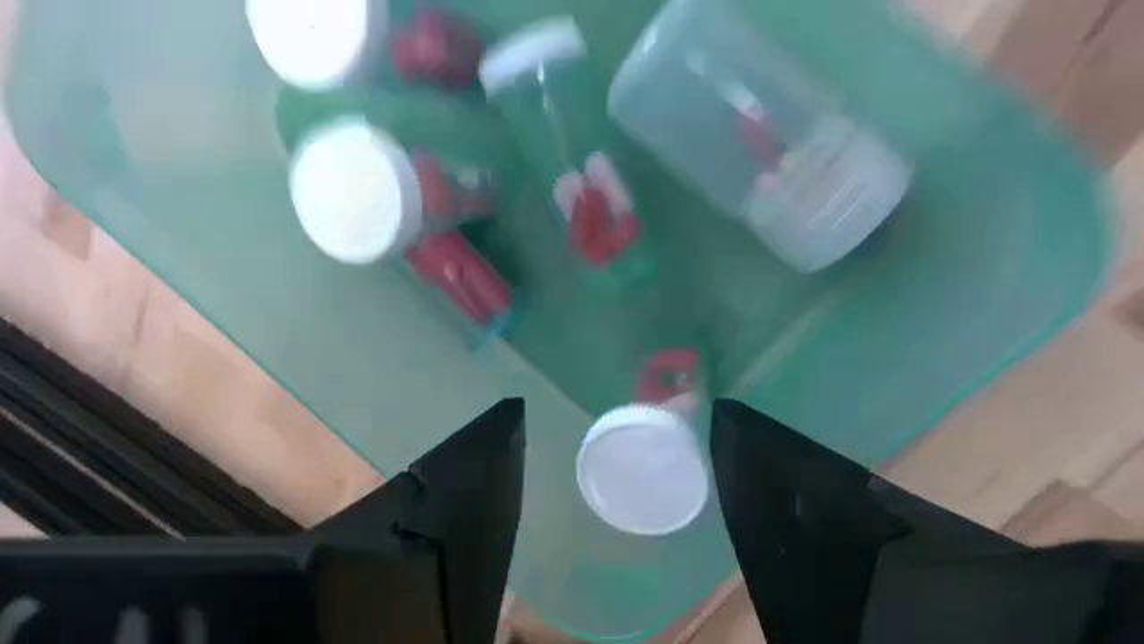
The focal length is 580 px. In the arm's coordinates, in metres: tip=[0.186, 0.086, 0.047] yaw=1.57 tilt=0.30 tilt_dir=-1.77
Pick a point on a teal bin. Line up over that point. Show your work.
Teal bin: at (156, 117)
Spot straight below the gripper: (679, 322)
Gap right in the picture ≈ -0.190 m
Gap up in the picture ≈ 0.064 m
Picture right, in the arm's axes = (cos(yaw), sin(yaw)) = (cos(1.57), sin(1.57)) = (0.001, 1.000)
Picture up, in the arm's axes = (-sin(yaw), cos(yaw)) = (-1.000, 0.001)
Move = gap right × picture right + gap up × picture up = -0.190 × (0.001, 1.000) + 0.064 × (-1.000, 0.001) = (-0.064, -0.190) m
New position = tip + move = (0.186, 0.086) + (-0.064, -0.190) = (0.122, -0.104) m
Length of the move = √((-0.064)² + (-0.190)²) = 0.200 m
Lined up before the move (within 0.02 m)? 0.200 ≥ 0.02, so no
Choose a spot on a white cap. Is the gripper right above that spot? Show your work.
White cap: at (354, 186)
Spot straight below the gripper: (679, 322)
Gap right in the picture ≈ -0.071 m
Gap up in the picture ≈ 0.043 m
Picture right, in the arm's axes = (cos(yaw), sin(yaw)) = (cos(1.57), sin(1.57)) = (0.001, 1.000)
Picture up, in the arm's axes = (-sin(yaw), cos(yaw)) = (-1.000, 0.001)
Move = gap right × picture right + gap up × picture up = -0.071 × (0.001, 1.000) + 0.043 × (-1.000, 0.001) = (-0.043, -0.071) m
New position = tip + move = (0.186, 0.086) + (-0.043, -0.071) = (0.143, 0.015) m
Length of the move = √((-0.043)² + (-0.071)²) = 0.083 m
Lined up (within 0.02 m)? 0.083 ≥ 0.02, so no
